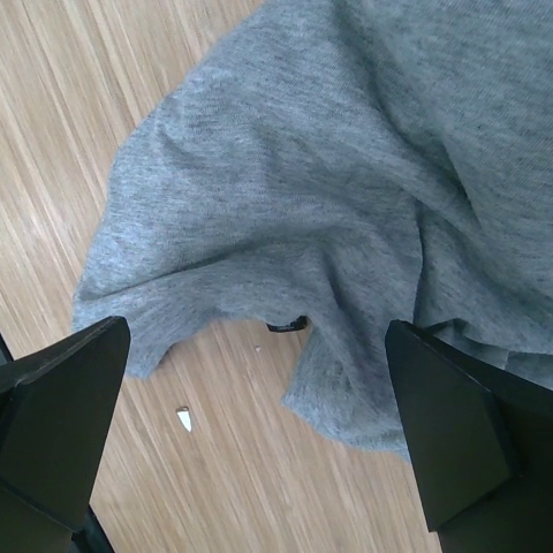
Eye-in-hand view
Q: Which side of the frame, right or left, holds the cloth at x=364, y=164?
A: right
Q: If this photo were printed and then turned round through a full circle, which side would the cloth at x=364, y=164 be on, right or left?
A: right
Q: If the small white scrap at x=182, y=411 were pushed to the left in the image, would it end up nearer the photo's centre?
A: no
